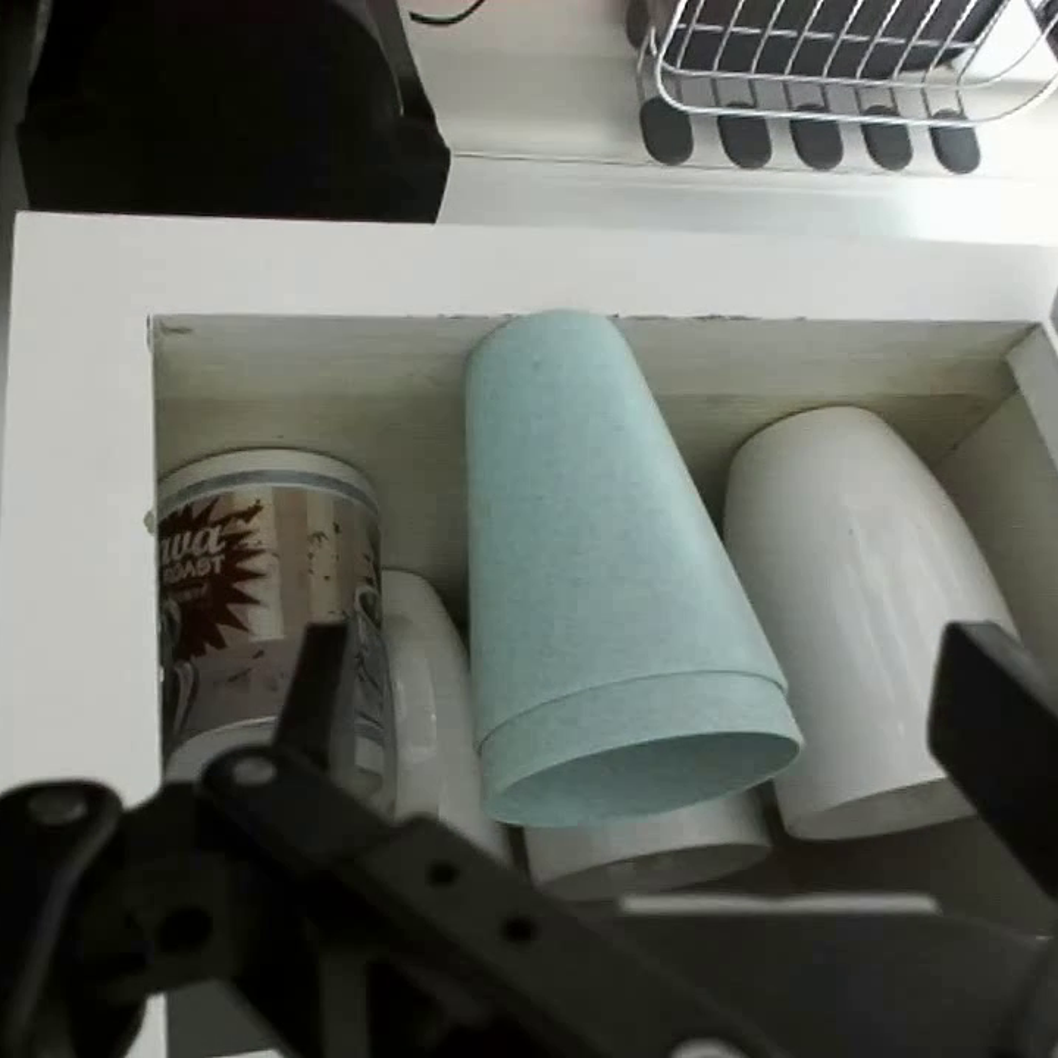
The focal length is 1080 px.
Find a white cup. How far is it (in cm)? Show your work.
Location: (851, 545)
Endpoints: (833, 408), (917, 826)
Size in pixels = √((917 − 833)² + (826 − 408)²) = 426 px
Actual size ≈ 15.7 cm
Distance = focal length × actual size / size in pixels = 1080 × 15.7 / 426 = 39.8 cm
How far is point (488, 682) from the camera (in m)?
0.295
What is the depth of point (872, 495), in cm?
39.2
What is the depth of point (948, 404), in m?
0.426
